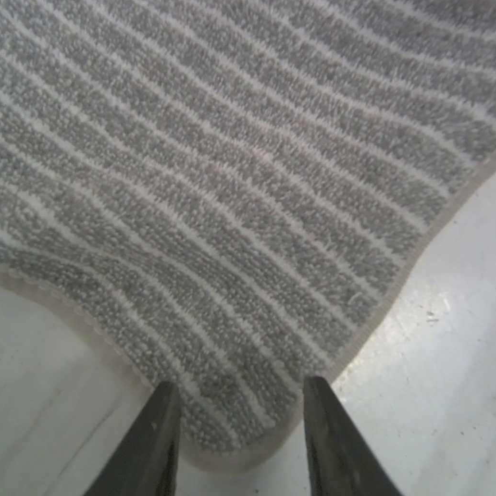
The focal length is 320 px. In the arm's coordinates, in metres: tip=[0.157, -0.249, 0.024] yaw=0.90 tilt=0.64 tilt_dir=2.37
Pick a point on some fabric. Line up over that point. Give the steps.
Fabric: pixel (190, 118)
Going straight down, the gripper lands at: (219, 375)
Gap right in the picture ≈ -0.010 m
Gap up in the picture ≈ 0.082 m
Picture right, in the arm's axes = (cos(yaw), sin(yaw)) = (cos(0.90), sin(0.90)) = (0.622, 0.783)
Picture up, in the arm's axes = (-sin(yaw), cos(yaw)) = (-0.783, 0.622)
Move = gap right × picture right + gap up × picture up = -0.010 × (0.622, 0.783) + 0.082 × (-0.783, 0.622) = (-0.070, 0.043) m
Target = tip + move = (0.157, -0.249) + (-0.070, 0.043) = (0.087, -0.206) m
Length of the move = √((-0.070)² + 0.043²) = 0.082 m
Lined up to begin with (within 0.02 m)? 0.082 ≥ 0.02, so no
